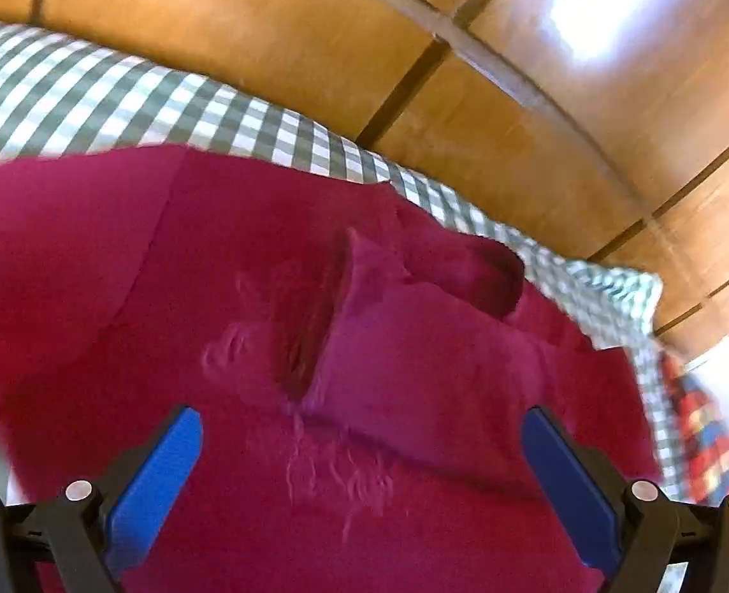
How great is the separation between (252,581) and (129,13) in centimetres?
47.0

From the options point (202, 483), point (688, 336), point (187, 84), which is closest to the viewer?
point (202, 483)

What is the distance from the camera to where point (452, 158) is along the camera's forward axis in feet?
1.444

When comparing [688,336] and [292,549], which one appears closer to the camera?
[292,549]

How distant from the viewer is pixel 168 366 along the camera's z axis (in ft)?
0.474

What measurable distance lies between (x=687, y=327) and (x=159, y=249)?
3.543 ft

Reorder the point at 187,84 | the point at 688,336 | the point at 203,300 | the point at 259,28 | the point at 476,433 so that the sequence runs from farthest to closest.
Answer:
the point at 688,336, the point at 259,28, the point at 187,84, the point at 476,433, the point at 203,300

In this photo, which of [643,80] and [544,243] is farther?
[544,243]

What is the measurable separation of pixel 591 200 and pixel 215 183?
496 mm

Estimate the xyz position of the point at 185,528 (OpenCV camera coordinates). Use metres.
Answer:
(-0.067, 0.086, 0.118)

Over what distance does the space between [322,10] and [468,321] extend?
1.012 feet

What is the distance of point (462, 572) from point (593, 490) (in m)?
0.139

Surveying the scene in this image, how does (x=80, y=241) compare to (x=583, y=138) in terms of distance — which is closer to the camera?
(x=80, y=241)

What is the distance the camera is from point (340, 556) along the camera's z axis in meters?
0.142

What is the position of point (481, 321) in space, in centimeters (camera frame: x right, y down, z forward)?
(7.3, 1.6, 24.0)

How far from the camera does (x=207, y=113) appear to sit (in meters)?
0.255

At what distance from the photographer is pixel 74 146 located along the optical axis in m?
0.185

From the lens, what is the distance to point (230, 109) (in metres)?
0.270

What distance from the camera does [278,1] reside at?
28.8 centimetres

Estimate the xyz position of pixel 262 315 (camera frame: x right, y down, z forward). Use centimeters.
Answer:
(-4.8, 0.9, 18.1)

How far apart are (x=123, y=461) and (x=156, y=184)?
153mm

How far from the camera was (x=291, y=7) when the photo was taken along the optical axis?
0.295 m

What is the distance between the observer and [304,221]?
0.717ft
